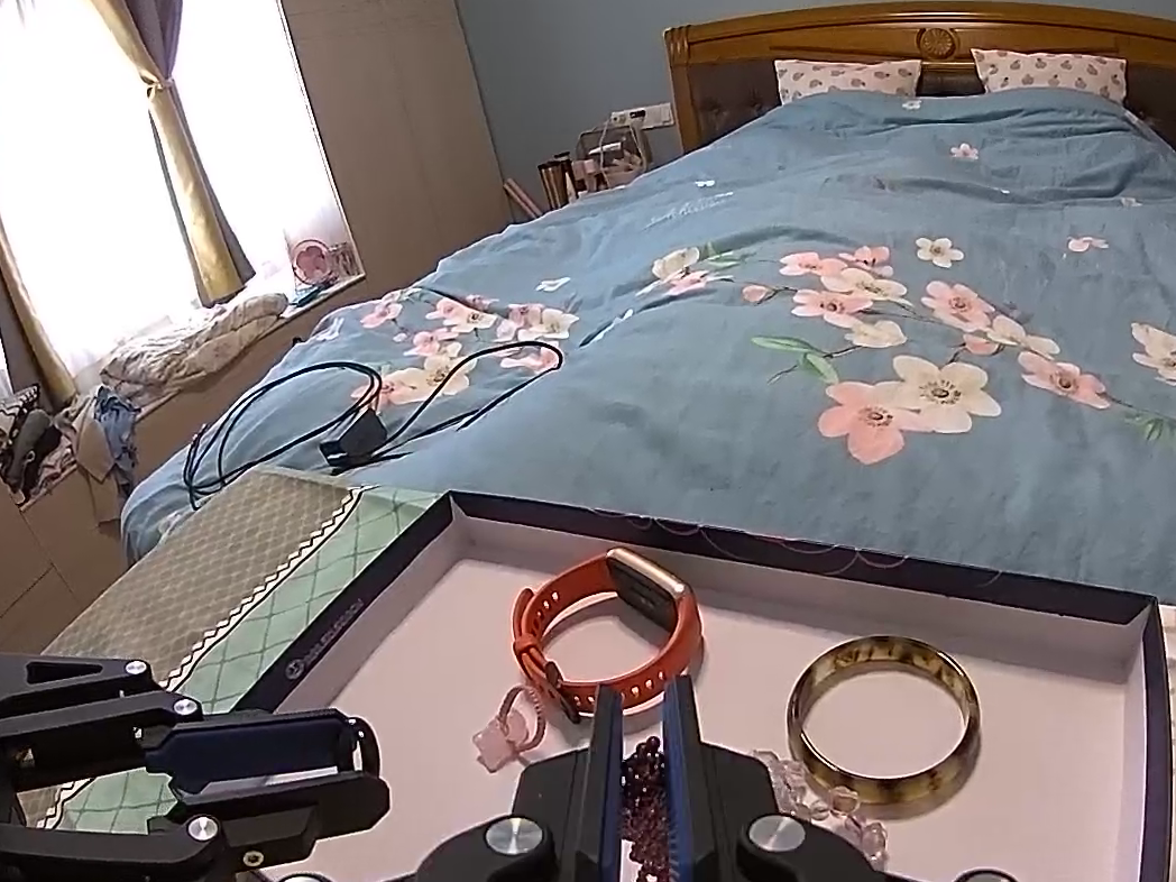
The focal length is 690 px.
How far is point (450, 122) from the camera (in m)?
2.361
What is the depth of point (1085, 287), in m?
0.658
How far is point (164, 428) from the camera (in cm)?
172.9
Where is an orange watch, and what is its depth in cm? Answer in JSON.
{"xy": [635, 580], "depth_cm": 25.4}
